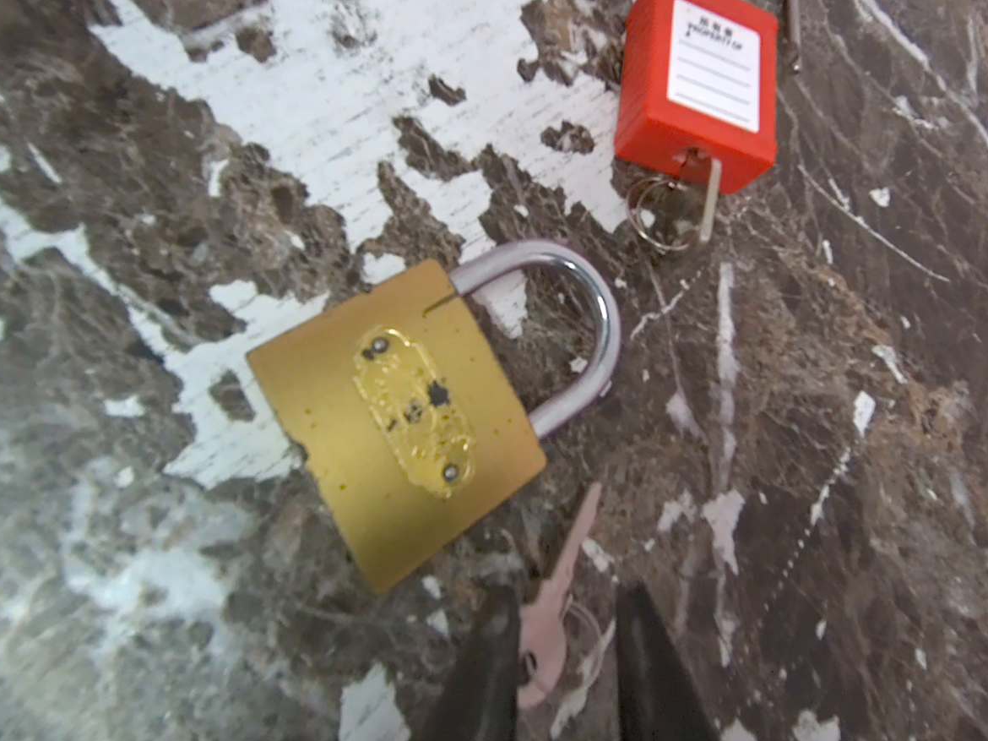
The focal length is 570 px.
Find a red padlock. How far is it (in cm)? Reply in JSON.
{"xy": [703, 41], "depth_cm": 14.8}
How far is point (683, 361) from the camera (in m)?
0.149
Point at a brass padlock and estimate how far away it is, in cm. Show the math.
Location: (388, 389)
Opposite edges: (312, 473), (615, 308)
Apparent size = √((615 - 312)² + (473 - 308)²) = 345 px
Actual size ≈ 6.9 cm
Distance from the camera = focal length × actual size / apparent size = 570 × 6.9 / 345 = 11.4 cm
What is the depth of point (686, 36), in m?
0.146
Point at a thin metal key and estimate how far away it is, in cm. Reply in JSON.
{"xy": [545, 612], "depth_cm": 12.2}
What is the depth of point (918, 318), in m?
0.183
